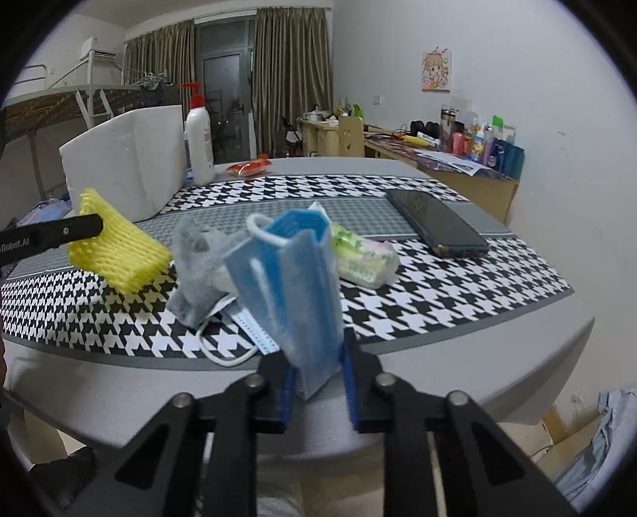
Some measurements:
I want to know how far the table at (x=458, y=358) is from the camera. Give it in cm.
12.9 cm, roughly.
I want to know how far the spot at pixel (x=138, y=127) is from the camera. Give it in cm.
20.4 cm, roughly.
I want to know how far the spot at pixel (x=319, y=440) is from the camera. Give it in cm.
9.5 cm, roughly.
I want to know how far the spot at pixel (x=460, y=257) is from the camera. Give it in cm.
21.9 cm, roughly.
